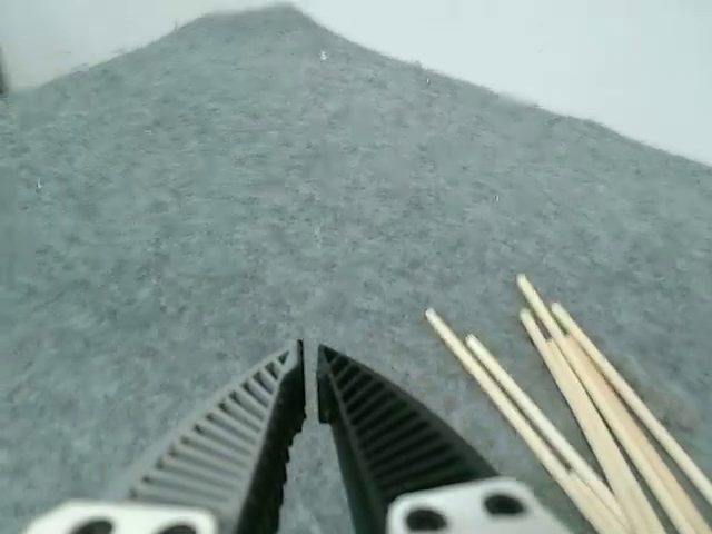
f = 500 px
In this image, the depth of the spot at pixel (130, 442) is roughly 204 mm.
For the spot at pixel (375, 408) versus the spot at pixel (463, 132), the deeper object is the spot at pixel (463, 132).
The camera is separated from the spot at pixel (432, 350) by 239 mm.
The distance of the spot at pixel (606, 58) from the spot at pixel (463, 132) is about 129 mm.
